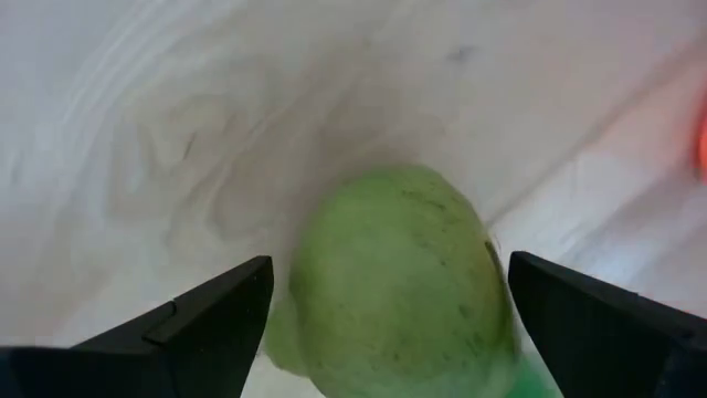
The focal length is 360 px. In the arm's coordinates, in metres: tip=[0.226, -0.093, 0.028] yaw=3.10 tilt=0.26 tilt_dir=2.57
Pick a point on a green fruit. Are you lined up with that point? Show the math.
Green fruit: at (398, 291)
Where the gripper would land: (389, 264)
Offset right in the picture ≈ -0.002 m
Offset up in the picture ≈ 0.002 m
Picture right, in the arm's axes = (cos(yaw), sin(yaw)) = (cos(3.10), sin(3.10)) = (-0.999, 0.042)
Picture up, in the arm's axes = (-sin(yaw), cos(yaw)) = (-0.042, -0.999)
Move = offset right * picture right + offset up * picture up = -0.002 * (-0.999, 0.042) + 0.002 * (-0.042, -0.999) = (0.002, -0.002) m
Target = tip + move = (0.226, -0.093) + (0.002, -0.002) = (0.228, -0.095) m
Length of the move = sqrt(0.002^2 + (-0.002)^2) = 0.003 m
Lined up (within 0.02 m)? 0.003 < 0.02, so yes
